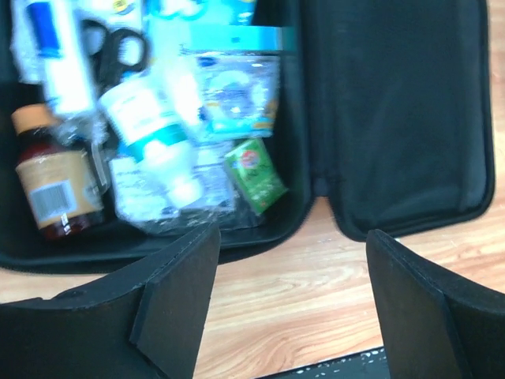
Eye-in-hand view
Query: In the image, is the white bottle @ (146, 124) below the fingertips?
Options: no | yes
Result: no
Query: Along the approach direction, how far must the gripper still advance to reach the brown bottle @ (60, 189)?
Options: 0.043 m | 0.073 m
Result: 0.073 m
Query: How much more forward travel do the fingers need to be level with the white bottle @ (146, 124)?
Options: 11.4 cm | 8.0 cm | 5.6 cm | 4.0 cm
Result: 11.4 cm
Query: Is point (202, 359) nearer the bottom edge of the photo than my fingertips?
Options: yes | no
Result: yes
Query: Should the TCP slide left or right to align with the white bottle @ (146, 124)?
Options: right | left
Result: left
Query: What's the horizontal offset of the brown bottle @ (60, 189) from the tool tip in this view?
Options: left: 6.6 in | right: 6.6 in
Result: left: 6.6 in
